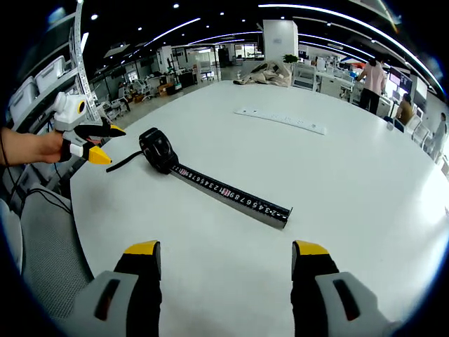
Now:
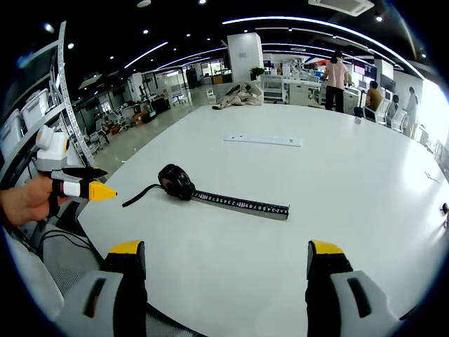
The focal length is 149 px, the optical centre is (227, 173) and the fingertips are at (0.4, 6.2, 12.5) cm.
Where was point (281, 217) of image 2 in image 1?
[276, 223]
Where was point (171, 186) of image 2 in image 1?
[149, 153]
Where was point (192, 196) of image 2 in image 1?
[172, 169]
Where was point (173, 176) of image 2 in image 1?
[151, 141]
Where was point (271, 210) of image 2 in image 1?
[265, 209]
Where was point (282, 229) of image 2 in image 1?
[276, 239]
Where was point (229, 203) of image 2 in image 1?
[210, 187]
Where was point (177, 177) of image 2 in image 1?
[154, 142]
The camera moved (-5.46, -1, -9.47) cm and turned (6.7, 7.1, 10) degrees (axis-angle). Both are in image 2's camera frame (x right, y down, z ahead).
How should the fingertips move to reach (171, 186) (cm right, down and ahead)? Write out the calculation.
In image 1: (149, 153)
Lens distortion: too large to triangulate
Depth: about 34.6 cm
Right of the camera: about -13.6 cm
Down from the camera: about 3.1 cm
Offset = (right, down, depth) - fingertips = (-13.6, 3.1, 34.6) - (0.4, 6.2, 12.5) = (-14.0, -3.1, 22.1) cm
Would closing now pinch that exact spot? no
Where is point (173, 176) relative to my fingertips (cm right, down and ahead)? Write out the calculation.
In image 1: (151, 141)
Lens distortion: too large to triangulate
Depth: about 32.8 cm
Right of the camera: about -12.3 cm
Down from the camera: about 0.7 cm
Offset = (right, down, depth) - fingertips = (-12.3, 0.7, 32.8) - (0.4, 6.2, 12.5) = (-12.7, -5.5, 20.3) cm
Would closing now pinch that exact spot? no
